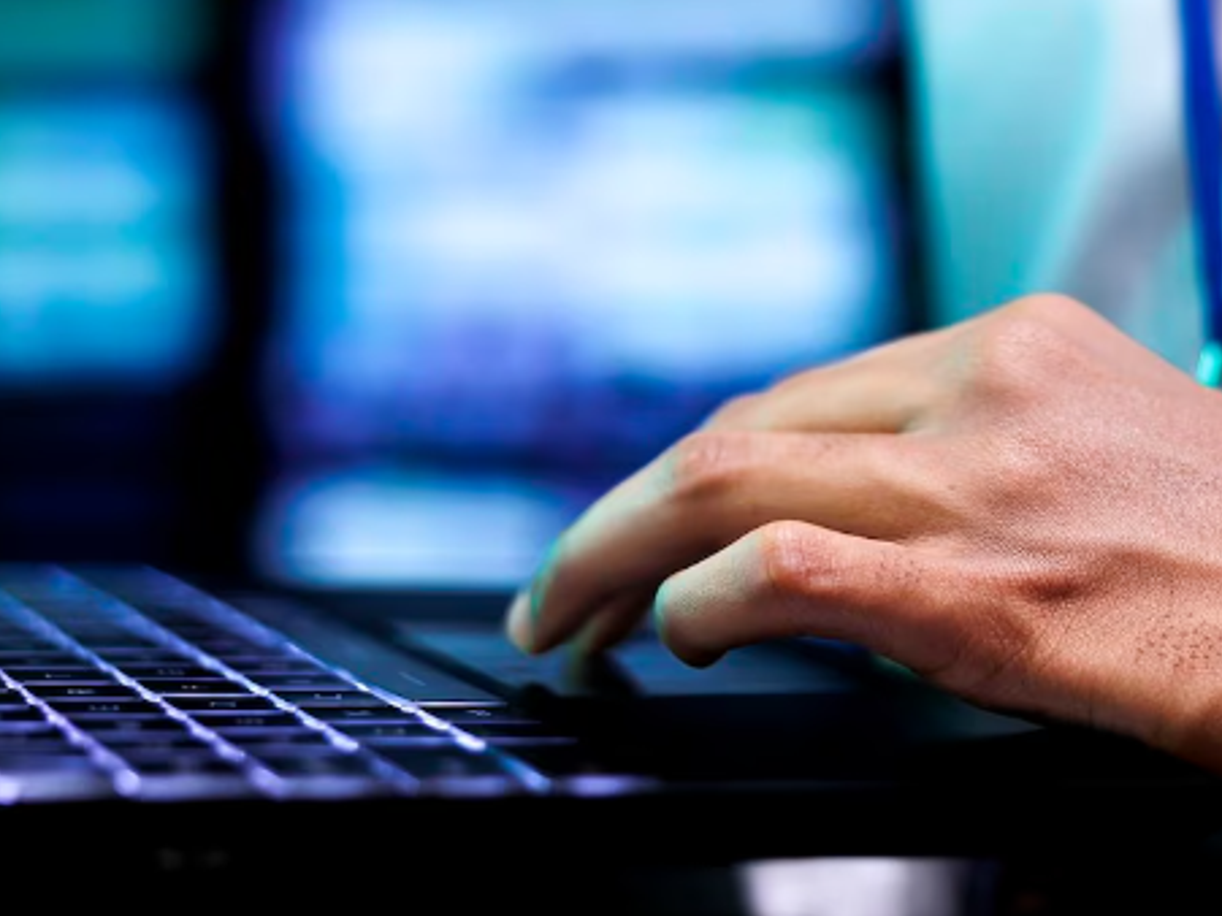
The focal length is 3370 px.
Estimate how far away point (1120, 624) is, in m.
0.505
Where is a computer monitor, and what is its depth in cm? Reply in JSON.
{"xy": [567, 166], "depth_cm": 168.2}
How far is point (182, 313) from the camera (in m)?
1.727
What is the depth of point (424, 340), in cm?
168.5
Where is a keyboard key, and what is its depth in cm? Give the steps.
Position in the image: (445, 765)
Edges: (375, 752), (513, 773)
Span in pixels = √((513 - 375)² + (773 - 752)²) = 140 px
True span ≈ 1.9 cm
Depth = focal length · true span / span in pixels = 3370 · 1.9 / 140 = 45.7 cm
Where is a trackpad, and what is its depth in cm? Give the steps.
Position in the image: (632, 670)
Edges: (399, 632), (854, 687)
Span in pixels = √((854 - 399)² + (687 - 632)²) = 458 px
True span ≈ 7.8 cm
Depth = focal length · true span / span in pixels = 3370 · 7.8 / 458 = 57.4 cm
